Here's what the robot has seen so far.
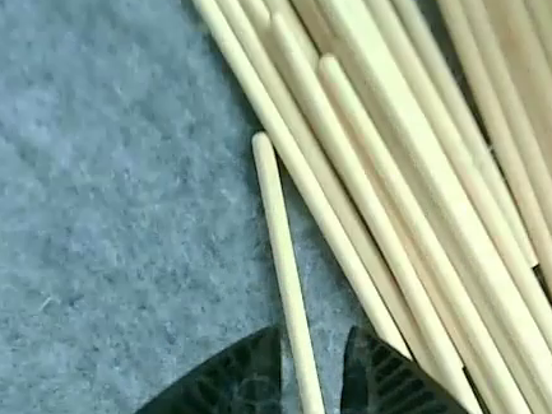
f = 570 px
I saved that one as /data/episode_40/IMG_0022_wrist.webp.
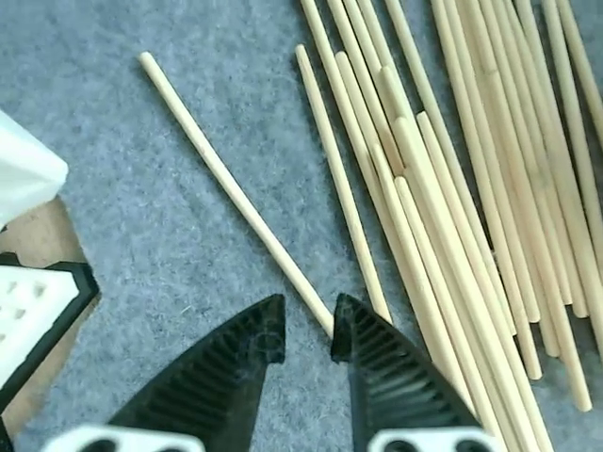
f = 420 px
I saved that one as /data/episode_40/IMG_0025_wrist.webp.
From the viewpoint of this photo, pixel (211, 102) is 18.5cm away.
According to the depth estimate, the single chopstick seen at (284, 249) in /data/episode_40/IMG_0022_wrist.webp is 15.9cm from the camera.
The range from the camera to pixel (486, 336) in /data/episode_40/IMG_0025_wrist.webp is 17.1cm.
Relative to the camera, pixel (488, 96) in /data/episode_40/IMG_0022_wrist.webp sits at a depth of 15.6cm.
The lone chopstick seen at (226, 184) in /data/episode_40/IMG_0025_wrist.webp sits 17.9cm from the camera.
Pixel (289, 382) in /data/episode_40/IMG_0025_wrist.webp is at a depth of 17.2cm.
